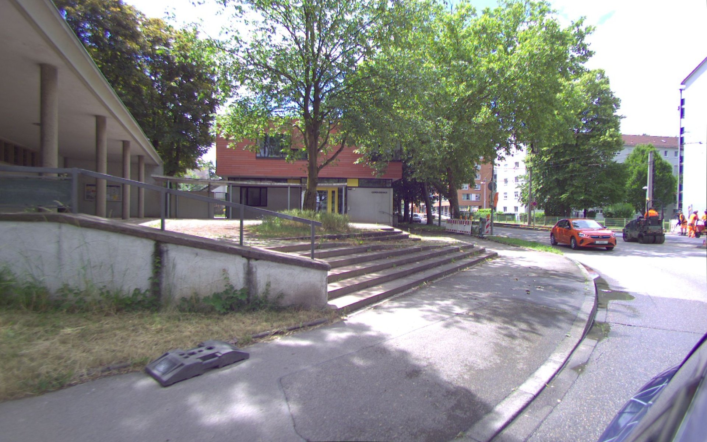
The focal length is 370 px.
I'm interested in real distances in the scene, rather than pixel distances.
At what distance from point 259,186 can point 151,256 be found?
86.1ft

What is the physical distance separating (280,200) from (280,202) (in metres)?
0.18

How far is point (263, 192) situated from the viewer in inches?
1321

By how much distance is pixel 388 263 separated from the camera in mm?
7666

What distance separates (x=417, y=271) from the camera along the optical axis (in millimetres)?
7775

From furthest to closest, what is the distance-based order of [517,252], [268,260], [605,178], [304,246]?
1. [605,178]
2. [517,252]
3. [304,246]
4. [268,260]

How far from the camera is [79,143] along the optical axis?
17.8m

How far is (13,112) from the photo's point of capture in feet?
40.2

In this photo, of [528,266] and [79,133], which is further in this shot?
[79,133]

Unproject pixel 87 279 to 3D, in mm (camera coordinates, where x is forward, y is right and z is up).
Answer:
(4111, -2940, -679)

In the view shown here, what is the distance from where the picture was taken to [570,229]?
1814 cm

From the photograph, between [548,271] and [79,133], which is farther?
[79,133]

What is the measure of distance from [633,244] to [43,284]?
2260cm

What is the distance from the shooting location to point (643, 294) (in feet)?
23.8

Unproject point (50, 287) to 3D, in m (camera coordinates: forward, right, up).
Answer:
(4.05, -3.30, -0.75)

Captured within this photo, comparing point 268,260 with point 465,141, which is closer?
point 268,260

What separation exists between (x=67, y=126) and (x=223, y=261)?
14216 millimetres

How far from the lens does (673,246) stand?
17305 millimetres

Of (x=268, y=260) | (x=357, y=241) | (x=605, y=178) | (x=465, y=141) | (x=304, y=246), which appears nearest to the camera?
(x=268, y=260)

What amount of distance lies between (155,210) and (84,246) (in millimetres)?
24065

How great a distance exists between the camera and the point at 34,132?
609 inches

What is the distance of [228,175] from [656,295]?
27.6m

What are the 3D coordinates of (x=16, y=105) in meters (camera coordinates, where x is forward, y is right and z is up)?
(11.46, -10.43, 3.36)
